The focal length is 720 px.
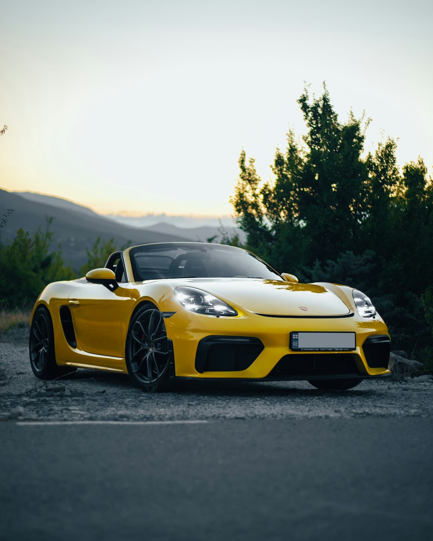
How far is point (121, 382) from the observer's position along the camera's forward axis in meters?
7.16

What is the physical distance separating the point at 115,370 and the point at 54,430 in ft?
7.86

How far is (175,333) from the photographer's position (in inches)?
228

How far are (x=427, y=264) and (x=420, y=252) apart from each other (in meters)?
0.28

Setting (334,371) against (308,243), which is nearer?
(334,371)

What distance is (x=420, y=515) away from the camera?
2707 millimetres

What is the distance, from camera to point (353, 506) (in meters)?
2.81

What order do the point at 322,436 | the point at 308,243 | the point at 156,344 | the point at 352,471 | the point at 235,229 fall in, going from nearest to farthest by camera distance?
the point at 352,471 → the point at 322,436 → the point at 156,344 → the point at 308,243 → the point at 235,229

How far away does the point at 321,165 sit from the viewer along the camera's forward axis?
51.3 ft

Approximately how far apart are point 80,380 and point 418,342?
8.51 meters

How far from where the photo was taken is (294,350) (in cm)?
570

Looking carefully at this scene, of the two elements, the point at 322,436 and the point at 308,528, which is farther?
the point at 322,436

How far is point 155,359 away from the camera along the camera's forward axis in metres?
5.99

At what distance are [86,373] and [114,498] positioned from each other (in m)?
5.76

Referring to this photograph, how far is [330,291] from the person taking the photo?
6727 mm

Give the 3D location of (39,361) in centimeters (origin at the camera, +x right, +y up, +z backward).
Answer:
(-196, -100, -799)

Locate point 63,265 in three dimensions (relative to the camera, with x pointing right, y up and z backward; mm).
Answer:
(-5273, 186, -24875)

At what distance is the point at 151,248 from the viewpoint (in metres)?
7.40

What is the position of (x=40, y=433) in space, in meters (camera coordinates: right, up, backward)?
(-1.01, -0.93, -4.13)

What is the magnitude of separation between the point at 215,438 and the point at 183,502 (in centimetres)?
122

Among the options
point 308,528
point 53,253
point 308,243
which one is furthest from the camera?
point 53,253

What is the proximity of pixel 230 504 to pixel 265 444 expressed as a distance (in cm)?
110

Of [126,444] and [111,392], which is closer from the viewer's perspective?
[126,444]
